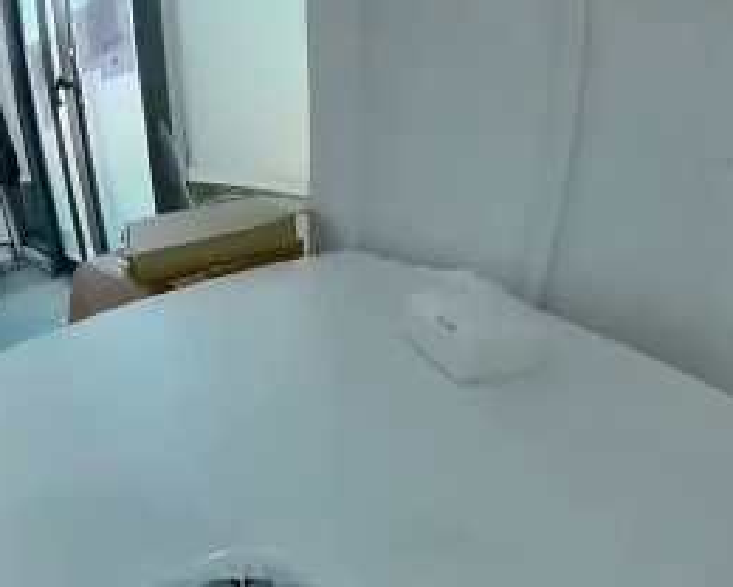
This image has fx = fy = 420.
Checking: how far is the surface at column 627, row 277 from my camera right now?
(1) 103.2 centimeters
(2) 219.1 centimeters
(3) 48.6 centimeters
3
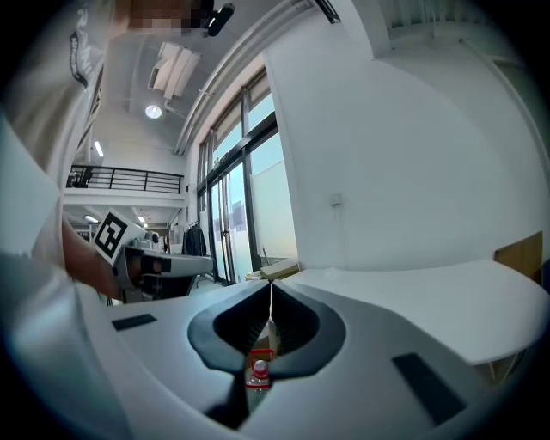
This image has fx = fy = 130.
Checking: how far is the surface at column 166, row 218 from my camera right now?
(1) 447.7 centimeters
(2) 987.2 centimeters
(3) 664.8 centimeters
1
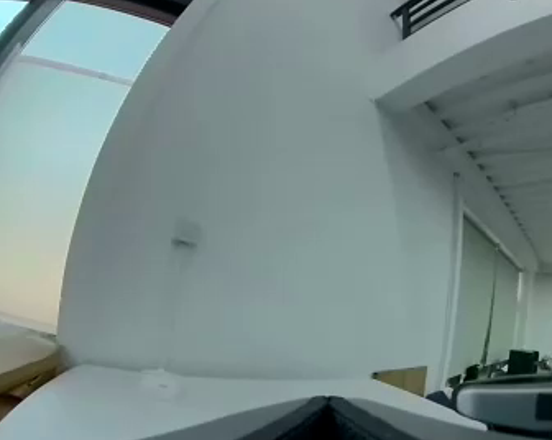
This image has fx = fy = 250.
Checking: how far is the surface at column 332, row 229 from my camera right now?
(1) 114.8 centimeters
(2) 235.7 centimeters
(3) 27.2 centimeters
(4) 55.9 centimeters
1
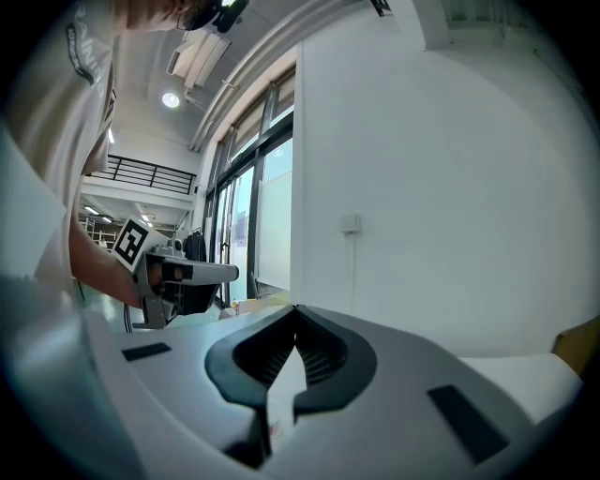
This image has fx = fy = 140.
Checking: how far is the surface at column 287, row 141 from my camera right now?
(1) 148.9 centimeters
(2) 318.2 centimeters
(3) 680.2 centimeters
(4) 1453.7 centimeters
1
